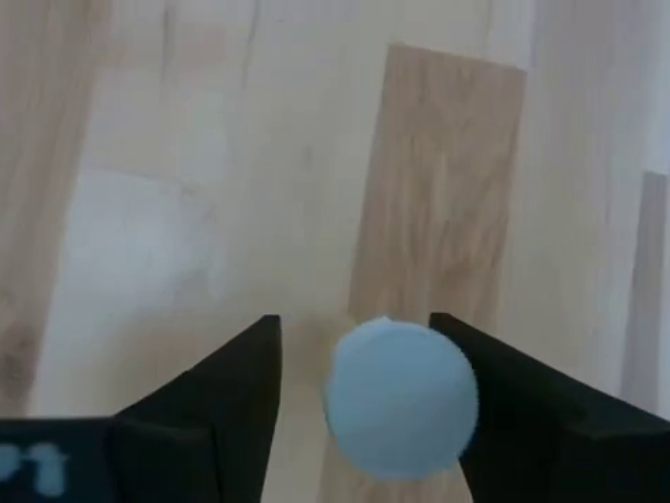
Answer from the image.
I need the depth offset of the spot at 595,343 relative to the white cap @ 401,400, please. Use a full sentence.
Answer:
Along the optical axis, the spot at 595,343 is offset behind the white cap @ 401,400 by 3 inches.
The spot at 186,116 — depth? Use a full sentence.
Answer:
Seen from the camera, the spot at 186,116 lies at a depth of 5 inches.
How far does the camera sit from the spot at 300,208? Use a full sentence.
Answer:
The distance from the camera to the spot at 300,208 is 5 inches.
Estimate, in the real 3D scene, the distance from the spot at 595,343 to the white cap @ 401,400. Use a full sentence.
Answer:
The distance separating the spot at 595,343 and the white cap @ 401,400 is roughly 4 inches.
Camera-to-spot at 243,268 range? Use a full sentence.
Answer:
The camera sees the spot at 243,268 at a depth of 5 inches.
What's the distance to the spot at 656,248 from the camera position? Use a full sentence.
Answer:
The estimated depth of the spot at 656,248 from the camera is 6 inches.
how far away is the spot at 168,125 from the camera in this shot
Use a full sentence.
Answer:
The distance from the camera to the spot at 168,125 is 5 inches.
